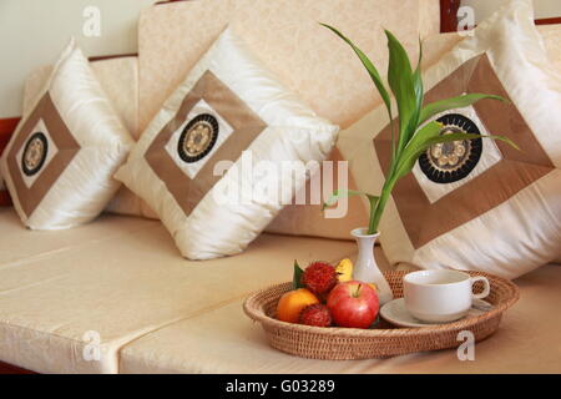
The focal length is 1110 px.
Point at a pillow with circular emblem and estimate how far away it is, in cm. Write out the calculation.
Position in the image: (226, 151)
Opposite edges: (176, 243), (268, 74)
Span in the image = sqrt((268 - 176)^2 + (243 - 74)^2) = 192 px
Real span ≈ 34.9 cm
Distance = focal length * real span / span in the image = 1110 * 34.9 / 192 = 201.8 cm
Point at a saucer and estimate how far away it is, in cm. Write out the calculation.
Position in the image: (408, 319)
Opposite edges: (380, 316), (491, 308)
Span in the image = sqrt((491 - 380)^2 + (316 - 308)^2) = 111 px
Real span ≈ 14.8 cm
Distance = focal length * real span / span in the image = 1110 * 14.8 / 111 = 148.0 cm
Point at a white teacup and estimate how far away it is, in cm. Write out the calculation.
Position in the image: (440, 294)
Opposite edges: (404, 296), (490, 291)
Span in the image = sqrt((490 - 404)^2 + (296 - 291)^2) = 86 px
Real span ≈ 11.0 cm
Distance = focal length * real span / span in the image = 1110 * 11.0 / 86 = 142.0 cm
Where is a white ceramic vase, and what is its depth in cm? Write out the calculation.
Position in the image: (369, 264)
Opposite edges: (357, 228), (383, 303)
Span in the image = sqrt((383 - 357)^2 + (303 - 228)^2) = 79 px
Real span ≈ 10.9 cm
Distance = focal length * real span / span in the image = 1110 * 10.9 / 79 = 153.2 cm
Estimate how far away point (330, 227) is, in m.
2.05
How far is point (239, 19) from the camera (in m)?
2.19
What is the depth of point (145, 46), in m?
2.41
